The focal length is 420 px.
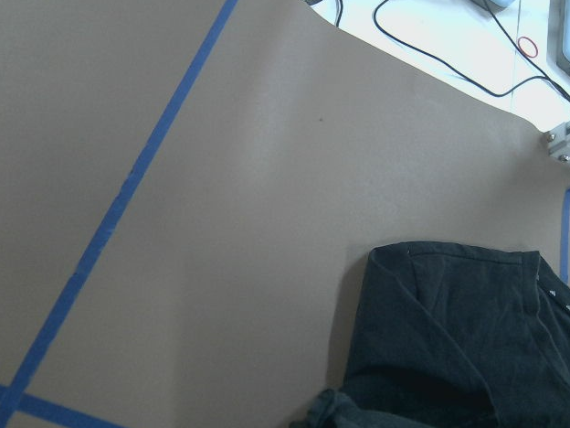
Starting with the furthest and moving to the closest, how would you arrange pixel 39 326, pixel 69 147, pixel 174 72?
pixel 174 72 > pixel 69 147 > pixel 39 326

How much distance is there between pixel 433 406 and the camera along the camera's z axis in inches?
12.52

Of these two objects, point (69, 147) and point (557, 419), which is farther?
point (557, 419)

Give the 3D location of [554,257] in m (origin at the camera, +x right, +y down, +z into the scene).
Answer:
(0.265, 0.043, 0.416)

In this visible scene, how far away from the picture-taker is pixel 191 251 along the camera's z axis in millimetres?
311

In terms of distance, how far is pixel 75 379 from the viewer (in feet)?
0.86

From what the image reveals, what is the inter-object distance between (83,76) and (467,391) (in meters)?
0.39

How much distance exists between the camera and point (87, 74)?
337 millimetres

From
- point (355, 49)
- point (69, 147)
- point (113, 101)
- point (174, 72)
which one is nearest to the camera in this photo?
point (69, 147)

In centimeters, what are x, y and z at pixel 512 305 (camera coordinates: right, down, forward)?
(20.2, 8.1, 37.5)

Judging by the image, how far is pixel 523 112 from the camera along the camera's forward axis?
2.110ft

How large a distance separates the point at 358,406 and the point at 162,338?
146mm

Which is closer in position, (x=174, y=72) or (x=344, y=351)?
(x=344, y=351)

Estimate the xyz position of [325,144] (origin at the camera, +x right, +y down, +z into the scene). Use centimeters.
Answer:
(3.6, -6.2, 38.2)

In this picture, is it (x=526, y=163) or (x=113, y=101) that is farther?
(x=526, y=163)

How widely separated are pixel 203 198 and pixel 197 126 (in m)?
0.06

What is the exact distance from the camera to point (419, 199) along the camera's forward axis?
1.285 feet

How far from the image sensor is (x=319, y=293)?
1.083 ft

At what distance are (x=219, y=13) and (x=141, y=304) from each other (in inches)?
10.80

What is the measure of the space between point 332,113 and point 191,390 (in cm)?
26.2

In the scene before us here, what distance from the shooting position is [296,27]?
0.42 m

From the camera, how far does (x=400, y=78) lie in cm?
43.9

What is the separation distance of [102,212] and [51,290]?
0.06 metres
